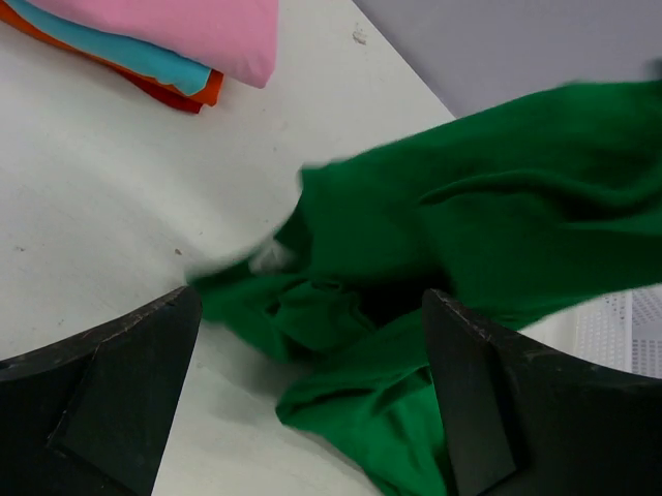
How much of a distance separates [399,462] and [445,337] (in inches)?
14.52

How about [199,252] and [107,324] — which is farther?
[199,252]

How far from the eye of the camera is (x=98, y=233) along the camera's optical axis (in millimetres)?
343

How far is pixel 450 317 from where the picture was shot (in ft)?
0.377

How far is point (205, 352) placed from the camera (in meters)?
0.368

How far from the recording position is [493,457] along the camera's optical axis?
0.086 m

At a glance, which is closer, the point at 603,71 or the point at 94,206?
the point at 94,206

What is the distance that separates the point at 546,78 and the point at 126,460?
707 millimetres

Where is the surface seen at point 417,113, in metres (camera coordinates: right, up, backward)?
(0.149, 0.220, -0.640)

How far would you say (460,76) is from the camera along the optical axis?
0.656 meters

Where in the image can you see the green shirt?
(465, 248)

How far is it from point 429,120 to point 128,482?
656mm

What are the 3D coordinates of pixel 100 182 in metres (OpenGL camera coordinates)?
(-0.195, 0.061, -0.354)

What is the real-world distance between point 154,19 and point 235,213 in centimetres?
18.2

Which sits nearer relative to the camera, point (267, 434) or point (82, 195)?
point (82, 195)

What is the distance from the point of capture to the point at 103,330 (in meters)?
0.100

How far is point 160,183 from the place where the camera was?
1.258 feet

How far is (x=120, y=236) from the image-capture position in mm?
352
